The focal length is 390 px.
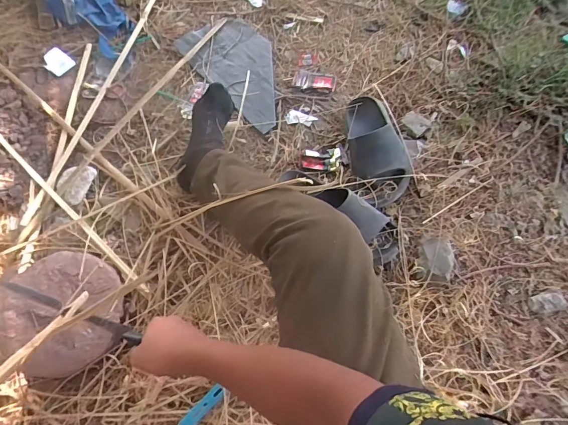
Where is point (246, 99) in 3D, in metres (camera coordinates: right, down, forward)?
(-0.092, -0.273, 0.938)

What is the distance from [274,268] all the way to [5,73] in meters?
0.927

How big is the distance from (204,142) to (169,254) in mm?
250

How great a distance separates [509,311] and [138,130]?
887mm

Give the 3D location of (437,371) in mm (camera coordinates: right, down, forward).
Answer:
(267, 276, 673)

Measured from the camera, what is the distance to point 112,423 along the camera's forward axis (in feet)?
2.242

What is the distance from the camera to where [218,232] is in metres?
0.835

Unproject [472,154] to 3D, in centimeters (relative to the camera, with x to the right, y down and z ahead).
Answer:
(40.6, -12.6, 83.5)

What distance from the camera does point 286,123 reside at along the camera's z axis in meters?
0.933

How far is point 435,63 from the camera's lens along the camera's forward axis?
36.98 inches

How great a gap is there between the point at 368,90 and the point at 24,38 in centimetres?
92.2

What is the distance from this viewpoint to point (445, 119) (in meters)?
0.872

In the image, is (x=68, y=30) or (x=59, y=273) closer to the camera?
(x=59, y=273)

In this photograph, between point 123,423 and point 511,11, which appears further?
point 511,11

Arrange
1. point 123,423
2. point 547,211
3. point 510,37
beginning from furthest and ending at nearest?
point 510,37
point 547,211
point 123,423

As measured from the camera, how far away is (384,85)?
940 millimetres

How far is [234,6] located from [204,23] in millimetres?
98

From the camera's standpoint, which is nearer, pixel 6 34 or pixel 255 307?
pixel 255 307

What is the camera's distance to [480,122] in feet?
2.812

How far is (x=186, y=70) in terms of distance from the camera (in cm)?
101.3

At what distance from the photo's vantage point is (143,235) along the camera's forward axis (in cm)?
84.4

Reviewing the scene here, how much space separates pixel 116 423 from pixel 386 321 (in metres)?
0.533

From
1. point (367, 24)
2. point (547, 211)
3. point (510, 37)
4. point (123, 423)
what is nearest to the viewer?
point (123, 423)
